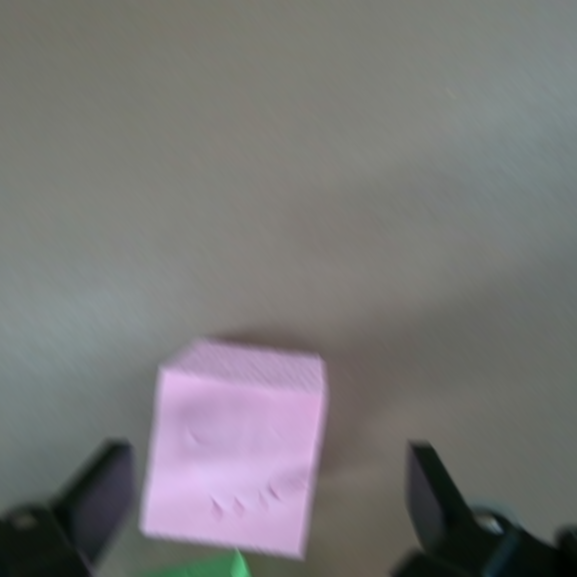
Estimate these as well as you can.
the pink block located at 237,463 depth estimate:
16.8 cm.
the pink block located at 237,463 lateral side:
Left.
